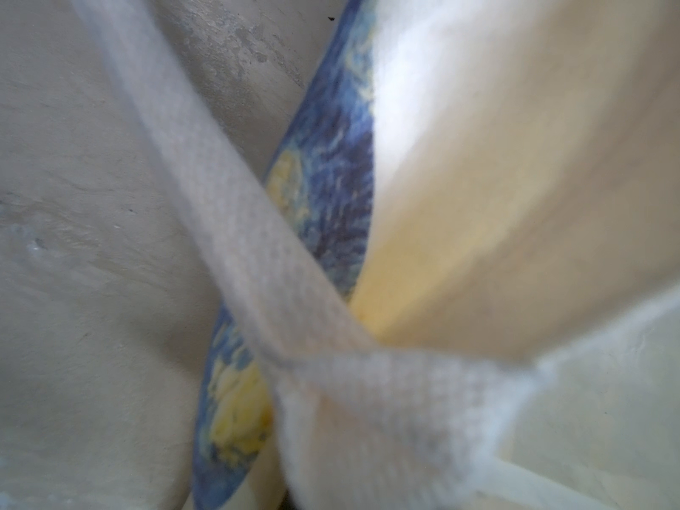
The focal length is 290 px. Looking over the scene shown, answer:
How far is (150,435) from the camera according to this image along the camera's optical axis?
0.415 ft

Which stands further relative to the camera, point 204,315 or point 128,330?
point 204,315

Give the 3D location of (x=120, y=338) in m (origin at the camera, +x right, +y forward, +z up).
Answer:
(-0.097, 0.126, -0.035)

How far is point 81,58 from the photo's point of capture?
13.6 centimetres

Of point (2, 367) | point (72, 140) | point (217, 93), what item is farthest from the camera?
point (217, 93)

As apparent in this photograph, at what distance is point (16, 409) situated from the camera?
104mm

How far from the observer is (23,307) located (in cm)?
11.0

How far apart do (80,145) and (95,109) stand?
19 mm

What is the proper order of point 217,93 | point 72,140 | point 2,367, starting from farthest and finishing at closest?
point 217,93
point 72,140
point 2,367

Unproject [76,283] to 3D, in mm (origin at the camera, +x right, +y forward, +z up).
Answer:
(-112, 120, -11)

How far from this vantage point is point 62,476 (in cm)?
10.8

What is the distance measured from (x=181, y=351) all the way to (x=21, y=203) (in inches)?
3.38

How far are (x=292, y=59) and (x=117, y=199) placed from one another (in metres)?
0.164

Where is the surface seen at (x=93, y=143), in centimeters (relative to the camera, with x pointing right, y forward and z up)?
(-11.6, 13.3, 4.9)

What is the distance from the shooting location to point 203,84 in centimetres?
17.2

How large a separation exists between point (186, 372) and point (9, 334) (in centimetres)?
6.5

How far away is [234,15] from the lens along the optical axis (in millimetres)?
196

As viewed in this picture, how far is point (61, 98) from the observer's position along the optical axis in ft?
0.421

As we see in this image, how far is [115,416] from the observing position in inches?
4.75

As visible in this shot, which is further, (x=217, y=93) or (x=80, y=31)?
(x=217, y=93)

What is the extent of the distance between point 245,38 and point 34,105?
13.0cm

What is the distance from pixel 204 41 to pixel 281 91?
0.054m

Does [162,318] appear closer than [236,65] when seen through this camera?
Yes
